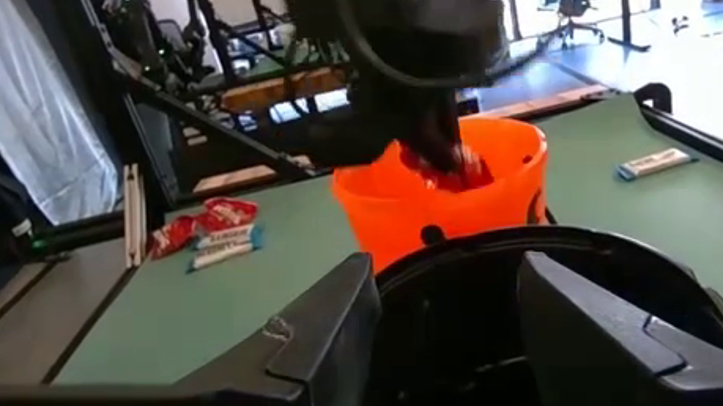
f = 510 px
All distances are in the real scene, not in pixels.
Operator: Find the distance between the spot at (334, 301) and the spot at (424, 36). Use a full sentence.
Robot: distance from the spot at (334, 301) to the spot at (424, 36) is roughly 24.8 cm
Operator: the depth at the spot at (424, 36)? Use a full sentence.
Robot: The estimated depth of the spot at (424, 36) from the camera is 29.8 cm.
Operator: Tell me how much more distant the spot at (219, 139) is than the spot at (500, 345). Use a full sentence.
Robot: From the viewpoint, the spot at (219, 139) is farther than the spot at (500, 345) by approximately 46.0 cm.
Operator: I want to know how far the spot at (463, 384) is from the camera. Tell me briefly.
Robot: The depth of the spot at (463, 384) is 31.2 cm.
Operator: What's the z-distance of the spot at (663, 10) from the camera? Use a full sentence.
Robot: The spot at (663, 10) lies at roughly 426.9 cm from the camera.
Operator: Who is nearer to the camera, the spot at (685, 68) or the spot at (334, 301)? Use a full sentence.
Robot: Of the spot at (685, 68) and the spot at (334, 301), the shallower in depth is the spot at (334, 301).
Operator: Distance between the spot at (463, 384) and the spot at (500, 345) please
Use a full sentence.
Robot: The straight-line distance between the spot at (463, 384) and the spot at (500, 345) is 3.3 cm.
